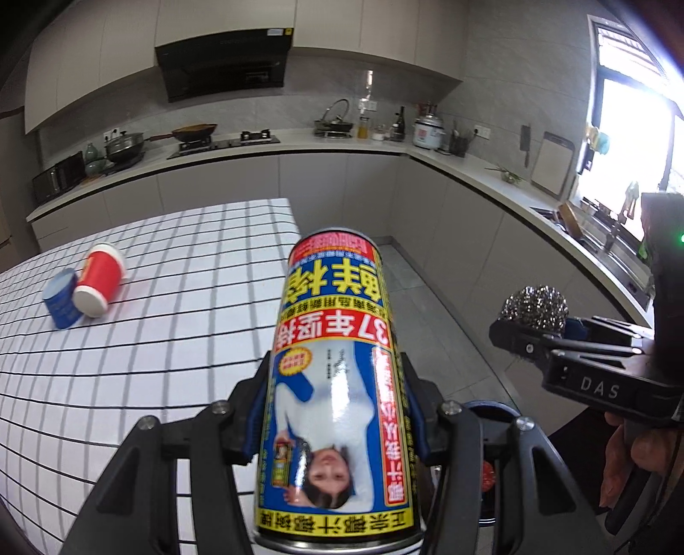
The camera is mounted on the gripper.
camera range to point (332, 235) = 11.7 centimeters
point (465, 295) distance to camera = 133.2 centimeters
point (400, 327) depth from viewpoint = 140.7 centimeters
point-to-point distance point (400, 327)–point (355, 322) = 138.1 centimeters
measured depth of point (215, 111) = 144.3 centimeters
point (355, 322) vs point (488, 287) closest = Point (355, 322)
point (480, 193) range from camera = 107.1 centimeters
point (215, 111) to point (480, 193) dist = 183.3 centimeters
